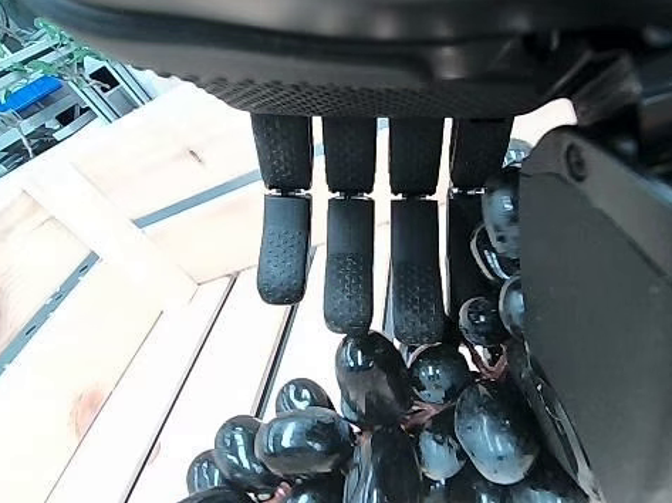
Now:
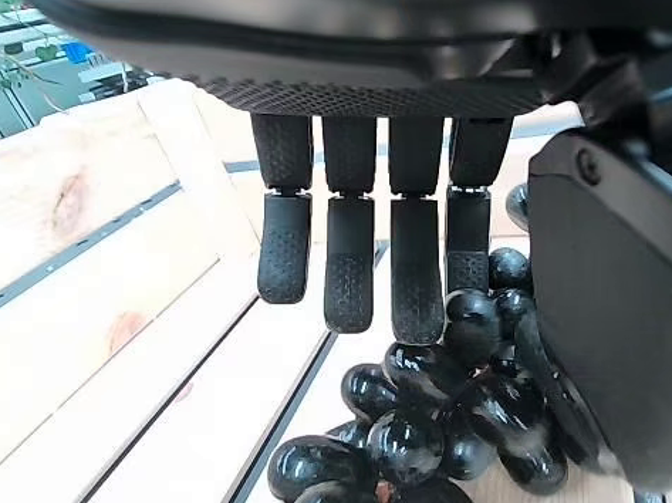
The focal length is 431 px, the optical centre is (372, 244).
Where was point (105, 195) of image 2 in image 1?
[22, 291]
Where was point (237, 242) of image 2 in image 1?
[174, 289]
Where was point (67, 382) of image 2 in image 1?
[44, 479]
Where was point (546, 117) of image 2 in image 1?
hidden
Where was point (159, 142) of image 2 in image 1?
[61, 221]
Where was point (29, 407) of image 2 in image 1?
out of view
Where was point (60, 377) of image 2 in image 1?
[35, 476]
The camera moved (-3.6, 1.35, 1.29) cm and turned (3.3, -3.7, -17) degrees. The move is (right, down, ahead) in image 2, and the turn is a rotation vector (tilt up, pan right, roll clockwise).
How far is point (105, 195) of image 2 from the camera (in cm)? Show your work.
Match in image 1: (22, 291)
Lens distortion: small
Corrected for the turn = (22, 291) rotated by (-3.3, 3.7, 17) degrees = (63, 217)
Parallax in x = 63 - 105 = -42 px
Pixels from centre = 63 - 372 = -309 px
Depth = (focal length * move right - pixels from centre * move ahead) / parallax = (431 * (-3.6) - (-309) * 1.29) / (-42) = (-1551.6 - (-398.61)) / (-42) = -1152.99 / (-42) = 27.5 cm
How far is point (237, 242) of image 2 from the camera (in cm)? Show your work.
Match in image 1: (174, 289)
Lens distortion: small
Corrected for the turn = (174, 289) rotated by (-3.3, 3.7, 17) degrees = (198, 258)
Parallax in x = 198 - 237 = -39 px
Pixels from centre = 198 - 372 = -174 px
Depth = (focal length * move right - pixels from centre * move ahead) / parallax = (431 * (-3.6) - (-174) * 1.29) / (-39) = (-1551.6 - (-224.46)) / (-39) = -1327.14 / (-39) = 34.0 cm
